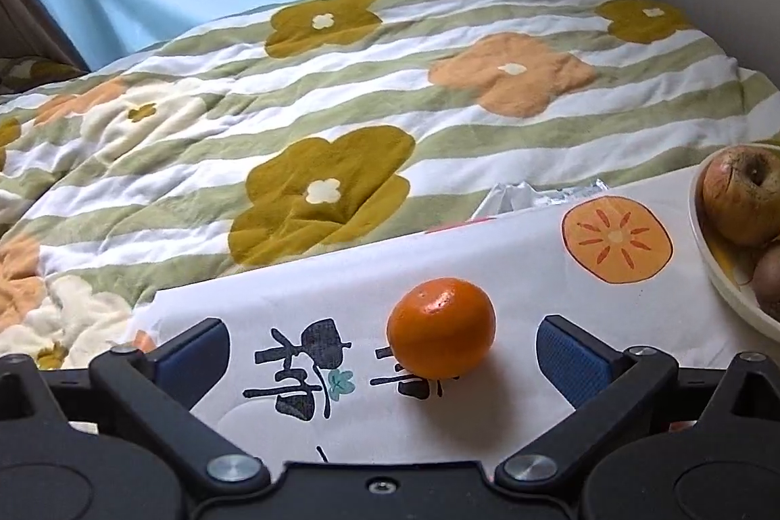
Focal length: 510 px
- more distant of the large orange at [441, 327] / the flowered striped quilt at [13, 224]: flowered striped quilt
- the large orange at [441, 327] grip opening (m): 0.062
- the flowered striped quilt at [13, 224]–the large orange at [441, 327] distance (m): 0.893
